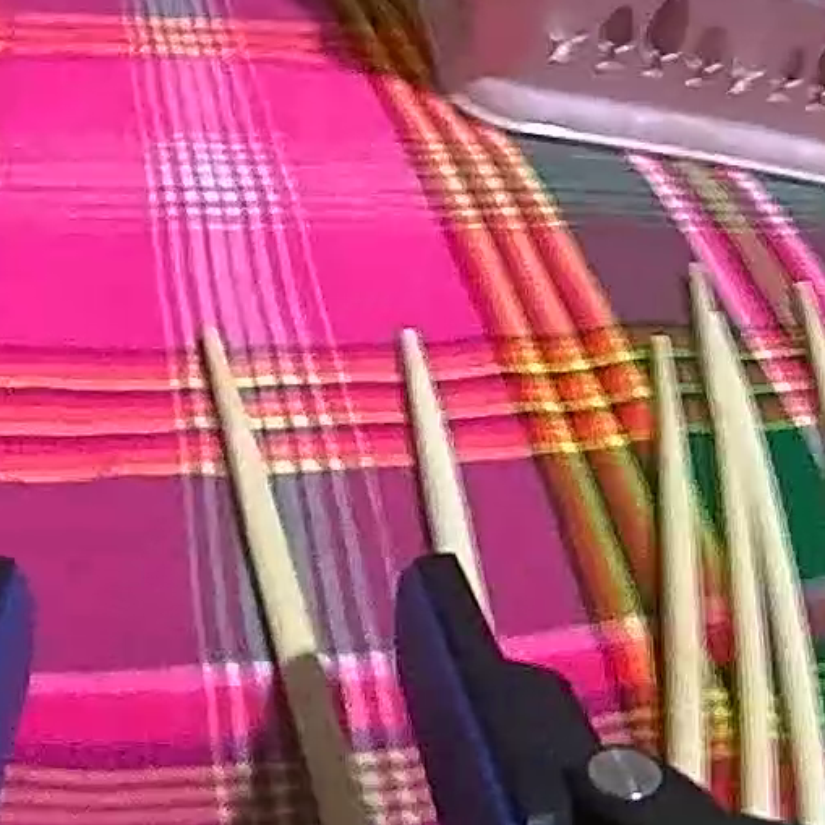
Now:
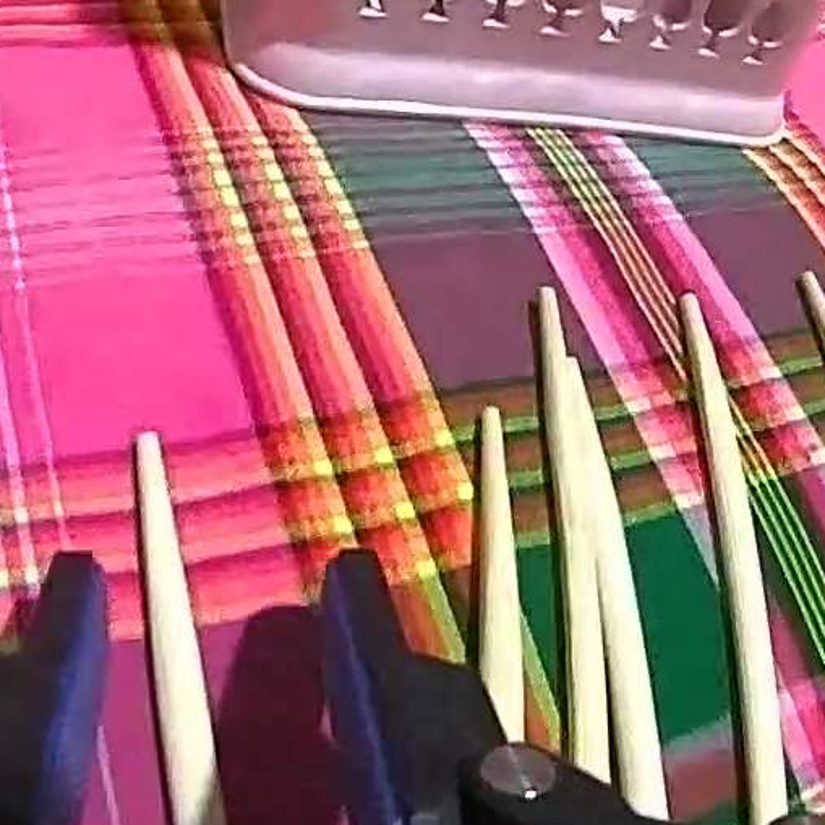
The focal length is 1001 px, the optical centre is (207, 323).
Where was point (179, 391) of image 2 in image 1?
[431, 307]
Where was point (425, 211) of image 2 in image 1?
[603, 207]
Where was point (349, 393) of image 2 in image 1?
[555, 321]
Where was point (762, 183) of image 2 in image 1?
out of view
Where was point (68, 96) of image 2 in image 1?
[323, 103]
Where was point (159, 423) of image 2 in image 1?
[418, 326]
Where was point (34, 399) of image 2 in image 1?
[318, 303]
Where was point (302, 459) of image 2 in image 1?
[522, 360]
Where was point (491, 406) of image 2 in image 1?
[662, 335]
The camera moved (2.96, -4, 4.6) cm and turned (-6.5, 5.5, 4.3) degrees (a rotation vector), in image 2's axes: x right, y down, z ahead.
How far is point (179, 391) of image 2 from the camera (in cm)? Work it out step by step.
Match in image 1: (431, 307)
Lens distortion: small
Without the rotation = (431, 307) rotated by (6.5, -5.5, -4.3) degrees = (327, 181)
Shift in y = 181 - 391 = -210 px
Pixels from centre = 181 - 323 = -142 px
Depth = (focal length * move down - pixels from centre * move ahead) / shift = (1001 * (-4) - (-142) * 4.6) / (-210) = (-4004 - (-653.2)) / (-210) = -3350.8 / (-210) = 16.0 cm
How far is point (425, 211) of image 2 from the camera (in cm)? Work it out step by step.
Match in image 1: (603, 207)
Lens distortion: too large to triangulate
Depth by eye ≈ 19.0 cm
